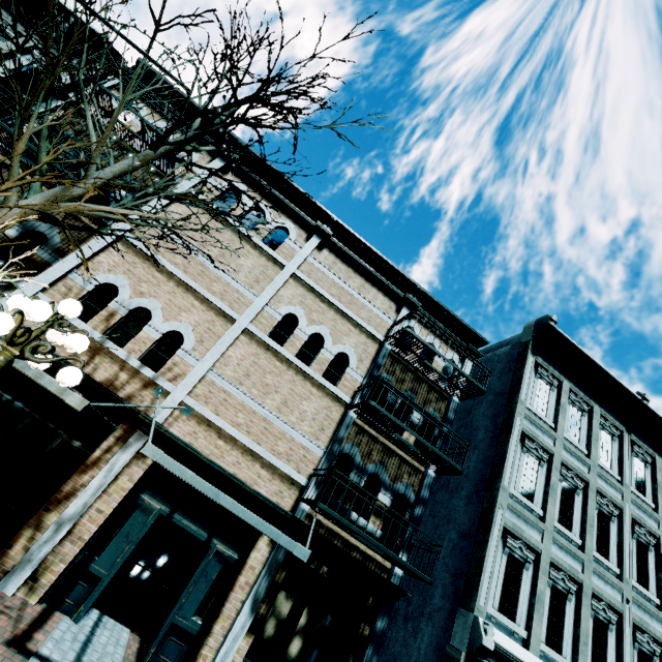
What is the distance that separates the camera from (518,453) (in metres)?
10.4

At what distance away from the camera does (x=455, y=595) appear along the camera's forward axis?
8484 mm

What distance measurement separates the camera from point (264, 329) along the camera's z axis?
9.48 meters

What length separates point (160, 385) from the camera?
7816mm

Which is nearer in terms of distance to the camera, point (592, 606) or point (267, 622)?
point (267, 622)

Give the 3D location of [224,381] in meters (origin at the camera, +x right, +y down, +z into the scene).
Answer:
(-2.72, 1.29, 8.49)

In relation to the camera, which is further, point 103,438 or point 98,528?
point 103,438

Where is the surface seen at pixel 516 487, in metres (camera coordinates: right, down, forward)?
(5.49, 4.63, 9.78)

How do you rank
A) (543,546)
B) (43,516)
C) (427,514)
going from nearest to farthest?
(43,516) < (543,546) < (427,514)

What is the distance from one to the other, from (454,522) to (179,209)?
41.0 feet

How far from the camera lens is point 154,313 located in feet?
27.6

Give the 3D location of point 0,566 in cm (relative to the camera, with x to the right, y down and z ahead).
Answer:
(-581, 414, 582)

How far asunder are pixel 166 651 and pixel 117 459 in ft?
12.3

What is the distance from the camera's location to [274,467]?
822cm

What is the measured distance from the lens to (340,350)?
10219 millimetres

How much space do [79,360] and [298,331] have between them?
6260mm

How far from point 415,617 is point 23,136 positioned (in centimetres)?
1292

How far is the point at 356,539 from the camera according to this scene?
8227 mm

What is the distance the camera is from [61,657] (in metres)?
4.99

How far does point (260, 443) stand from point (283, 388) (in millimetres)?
1539

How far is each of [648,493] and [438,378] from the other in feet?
30.3

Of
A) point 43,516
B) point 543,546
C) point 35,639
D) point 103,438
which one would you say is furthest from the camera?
point 543,546
